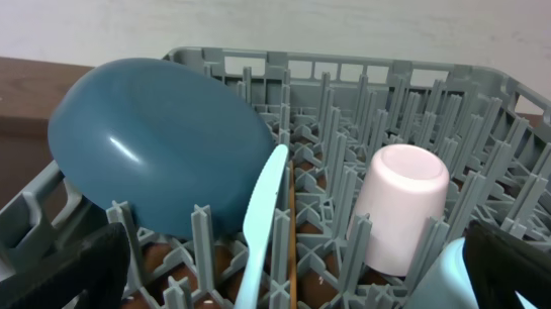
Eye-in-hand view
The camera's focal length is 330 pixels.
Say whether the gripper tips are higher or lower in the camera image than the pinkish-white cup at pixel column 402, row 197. Lower.
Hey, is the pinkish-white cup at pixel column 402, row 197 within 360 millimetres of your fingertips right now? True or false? True.
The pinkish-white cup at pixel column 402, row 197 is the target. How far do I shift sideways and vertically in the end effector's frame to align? Right by 74 millimetres, down by 68 millimetres.
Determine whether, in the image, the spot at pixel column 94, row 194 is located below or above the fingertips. Above.
